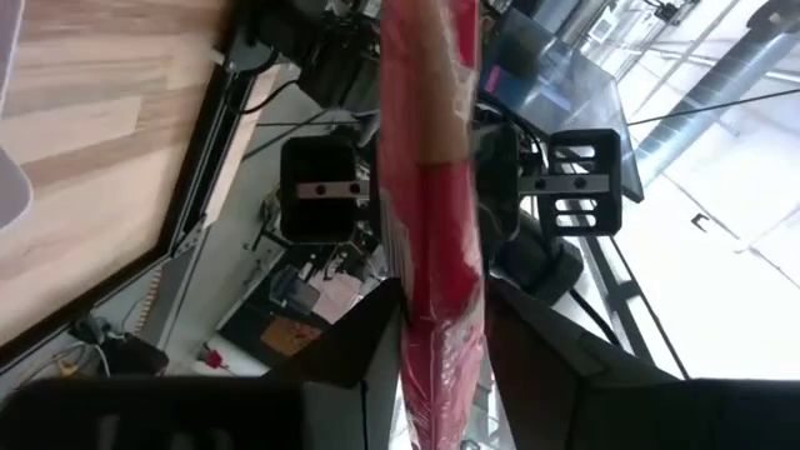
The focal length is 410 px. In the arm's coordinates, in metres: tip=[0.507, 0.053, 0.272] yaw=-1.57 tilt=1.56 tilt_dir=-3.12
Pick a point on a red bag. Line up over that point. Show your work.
Red bag: at (430, 225)
Going straight down, the gripper lands: left of the picture
Gap right in the picture ≈ 0.018 m
Gap up in the picture ≈ 0.009 m
Picture right, in the arm's axes = (cos(yaw), sin(yaw)) = (cos(-1.57), sin(-1.57)) = (0.001, -1.000)
Picture up, in the arm's axes = (-sin(yaw), cos(yaw)) = (1.000, 0.001)
Move = gap right × picture right + gap up × picture up = 0.018 × (0.001, -1.000) + 0.009 × (1.000, 0.001) = (0.009, -0.018) m
New position = tip + move = (0.507, 0.053) + (0.009, -0.018) = (0.516, 0.035) m
Length of the move = √(0.009² + (-0.018)²) = 0.02012 m
Already lined up (within 0.02 m)? 0.02012 ≥ 0.02, so no
